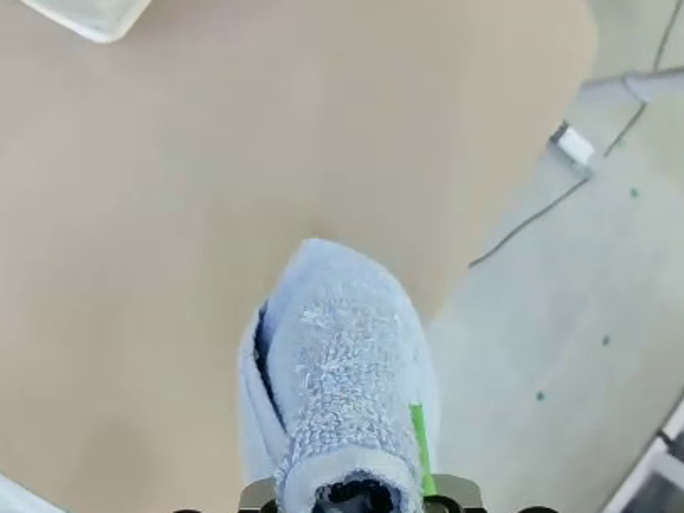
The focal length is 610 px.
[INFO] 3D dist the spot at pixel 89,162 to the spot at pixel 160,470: 243 millimeters
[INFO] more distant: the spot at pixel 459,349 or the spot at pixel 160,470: The spot at pixel 459,349
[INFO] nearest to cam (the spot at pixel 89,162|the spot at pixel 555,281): The spot at pixel 89,162
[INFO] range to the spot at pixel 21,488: 566 millimeters
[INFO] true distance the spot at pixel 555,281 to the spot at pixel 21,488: 1314 millimeters
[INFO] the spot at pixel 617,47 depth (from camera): 1461 millimeters
